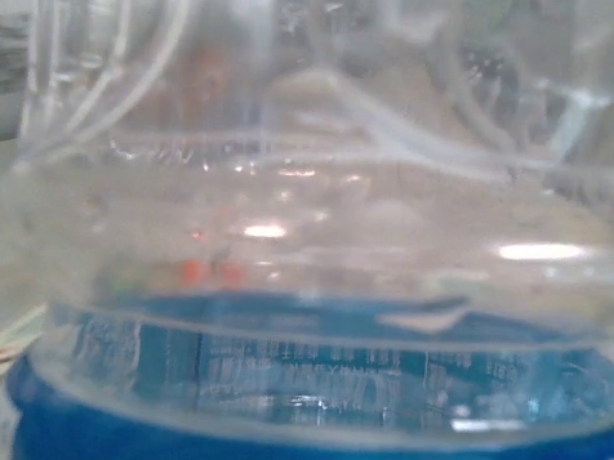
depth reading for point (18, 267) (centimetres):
38.4
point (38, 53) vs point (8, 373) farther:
point (38, 53)
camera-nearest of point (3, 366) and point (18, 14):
point (3, 366)
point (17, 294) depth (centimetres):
37.1
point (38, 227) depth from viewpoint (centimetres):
39.9
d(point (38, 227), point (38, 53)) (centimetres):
14.9
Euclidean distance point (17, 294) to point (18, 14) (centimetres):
21.7
